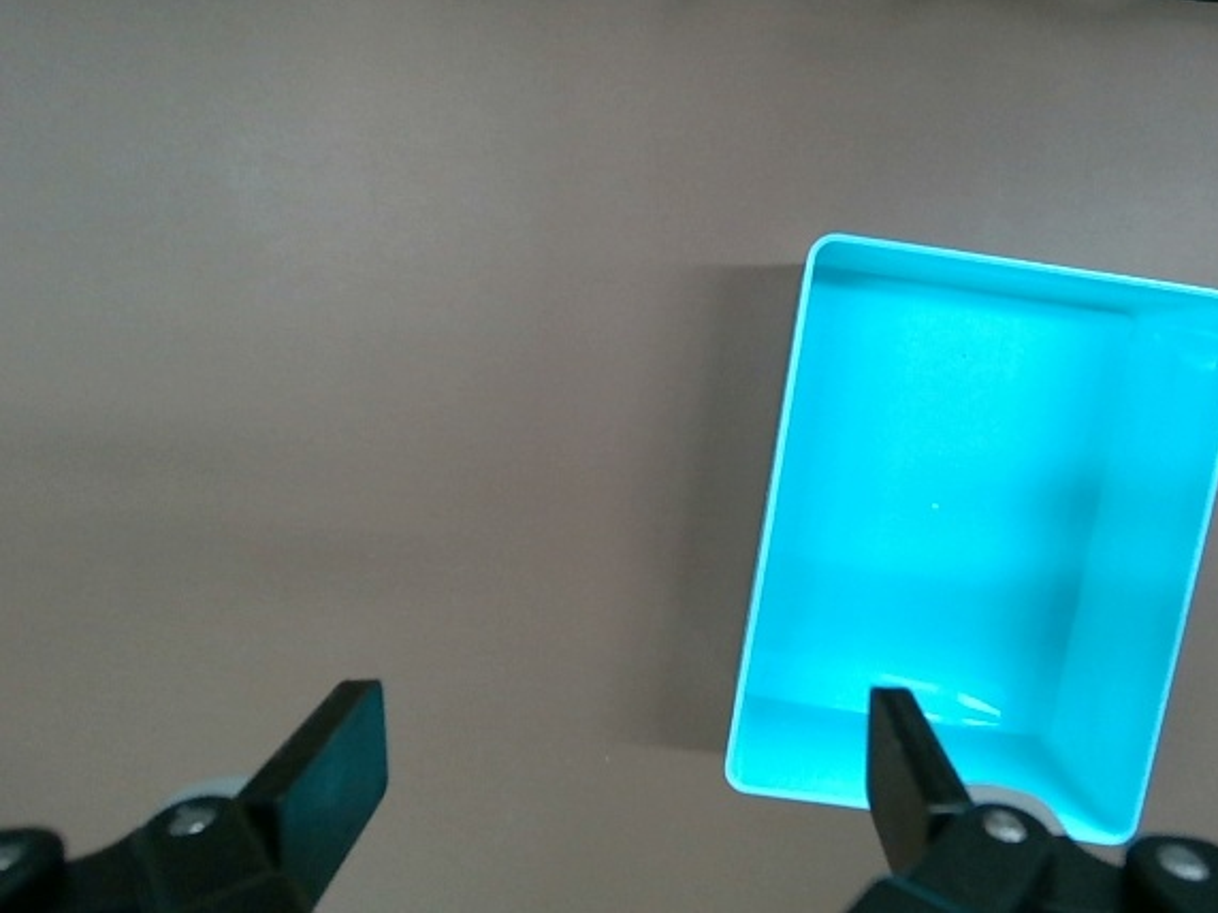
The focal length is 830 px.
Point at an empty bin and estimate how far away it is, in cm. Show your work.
Position in the image: (1024, 274)
Endpoints: (766, 507), (1196, 577)
Apparent size = √((1196 - 766)² + (577 - 507)²) = 436 px
True size ≈ 25.3 cm
Distance = focal length × true size / apparent size = 830 × 25.3 / 436 = 48.2 cm
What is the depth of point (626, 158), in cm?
53.6
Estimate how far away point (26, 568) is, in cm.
57.7
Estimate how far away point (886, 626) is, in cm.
56.5
